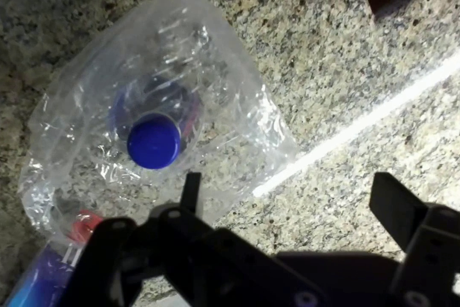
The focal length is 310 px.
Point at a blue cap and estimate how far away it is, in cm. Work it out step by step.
Position in the image: (153, 137)
Edge pixels: (153, 115), (153, 169)
Apparent size = 169 - 115 = 54 px
Real size ≈ 3.2 cm
Distance = focal length · real size / apparent size = 310 · 3.2 / 54 = 18.4 cm
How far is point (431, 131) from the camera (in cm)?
42.1
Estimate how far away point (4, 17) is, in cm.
29.3
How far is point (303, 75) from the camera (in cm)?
36.4
